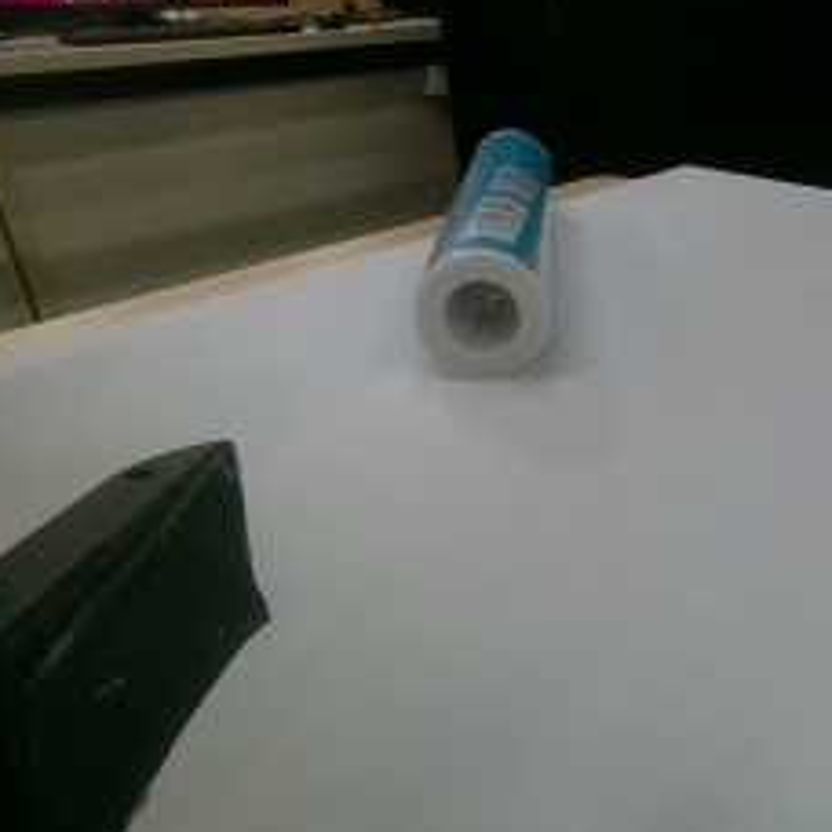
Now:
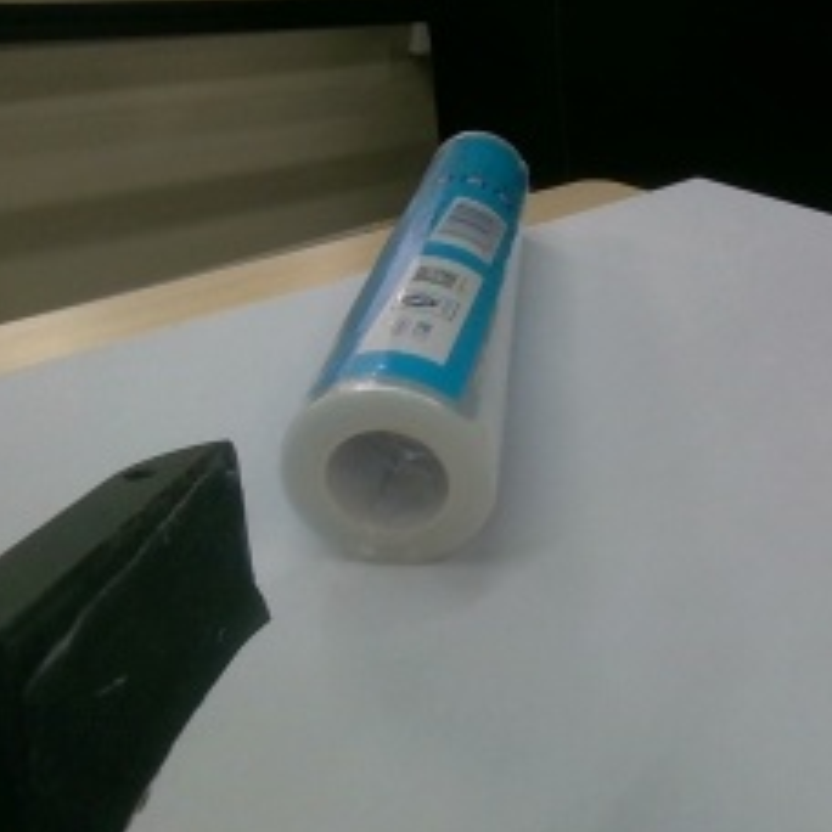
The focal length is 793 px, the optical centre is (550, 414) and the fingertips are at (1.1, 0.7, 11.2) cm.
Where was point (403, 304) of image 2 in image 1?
[480, 216]
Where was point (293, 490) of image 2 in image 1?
[422, 328]
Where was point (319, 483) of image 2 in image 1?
[438, 322]
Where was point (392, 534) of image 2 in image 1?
[485, 357]
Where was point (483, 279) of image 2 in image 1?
[528, 211]
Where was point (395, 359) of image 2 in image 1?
[483, 239]
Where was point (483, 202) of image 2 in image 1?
[522, 170]
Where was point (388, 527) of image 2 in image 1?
[482, 353]
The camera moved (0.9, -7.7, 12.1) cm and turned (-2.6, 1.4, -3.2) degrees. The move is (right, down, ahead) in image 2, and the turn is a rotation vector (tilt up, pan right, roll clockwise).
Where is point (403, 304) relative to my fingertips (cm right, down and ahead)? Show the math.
In image 1: (480, 216)
Lens distortion: small
With the camera's turn undone = (480, 216) rotated by (2.6, -1.4, 3.2) degrees = (472, 173)
Parallax in y = 173 − 304 = -131 px
Pixels from centre = 173 − 414 = -241 px
Depth = (focal length × move down − pixels from centre × move ahead) ÷ parallax = (793 × (-7.7) − (-241) × 12.1) ÷ (-131) = (-6106.1 − (-2916.1)) ÷ (-131) = -3190 ÷ (-131) = 24.4 cm
Right of the camera = (x − centre x) × depth ÷ focal length = (403 − 550) × 24.4 ÷ 793 = -4.5 cm
Down from the camera = (y − centre y) × depth ÷ focal length = (304 − 414) × 24.4 ÷ 793 = -3.4 cm
From the fingertips = (right, down, depth) − fingertips = (-4.5, -3.4, 24.4) − (1.1, 0.7, 11.2) = (-5.6, -4.1, 13.2) cm
Between the fingers? no
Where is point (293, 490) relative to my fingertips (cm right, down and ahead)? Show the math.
In image 1: (422, 328)
Lens distortion: small
With the camera's turn undone = (422, 328) rotated by (2.6, -1.4, 3.2) degrees = (407, 283)
Parallax in y = 283 − 490 = -207 px
Pixels from centre = 283 − 414 = -131 px
Depth = (focal length × move down − pixels from centre × move ahead) ÷ parallax = (793 × (-7.7) − (-131) × 12.1) ÷ (-207) = (-6106.1 − (-1585.1)) ÷ (-207) = -4521 ÷ (-207) = 21.8 cm
Right of the camera = (x − centre x) × depth ÷ focal length = (293 − 550) × 21.8 ÷ 793 = -7.1 cm
Down from the camera = (y − centre y) × depth ÷ focal length = (490 − 414) × 21.8 ÷ 793 = 2.1 cm
From the fingertips = (right, down, depth) − fingertips = (-7.1, 2.1, 21.8) − (1.1, 0.7, 11.2) = (-8.2, 1.4, 10.6) cm
Between the fingers? no
